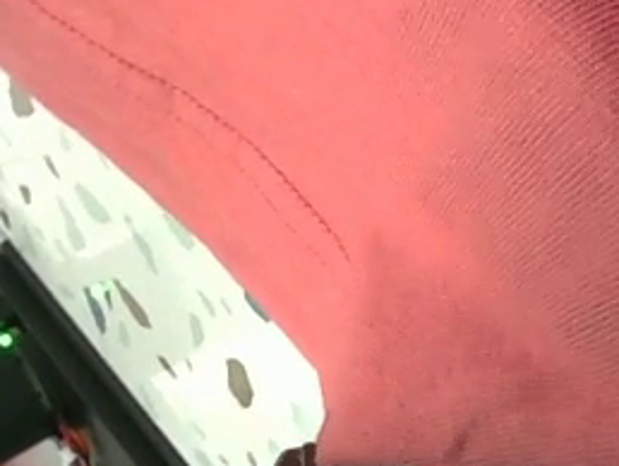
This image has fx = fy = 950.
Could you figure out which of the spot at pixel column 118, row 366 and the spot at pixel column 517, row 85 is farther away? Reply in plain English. I'd go with the spot at pixel column 118, row 366.
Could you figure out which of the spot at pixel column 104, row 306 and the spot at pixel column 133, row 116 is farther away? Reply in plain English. I'd go with the spot at pixel column 104, row 306.
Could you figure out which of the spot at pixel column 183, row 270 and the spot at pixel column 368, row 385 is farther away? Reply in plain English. I'd go with the spot at pixel column 183, row 270.
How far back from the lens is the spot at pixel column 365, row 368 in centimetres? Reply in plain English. That's 12.4 cm.
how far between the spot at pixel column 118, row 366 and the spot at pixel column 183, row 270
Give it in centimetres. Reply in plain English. Around 11.3 cm, point to point.
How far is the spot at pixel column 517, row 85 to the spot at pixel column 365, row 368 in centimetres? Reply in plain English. It's about 4.4 cm.
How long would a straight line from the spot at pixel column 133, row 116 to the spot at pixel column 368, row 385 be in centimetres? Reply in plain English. About 7.9 cm apart.
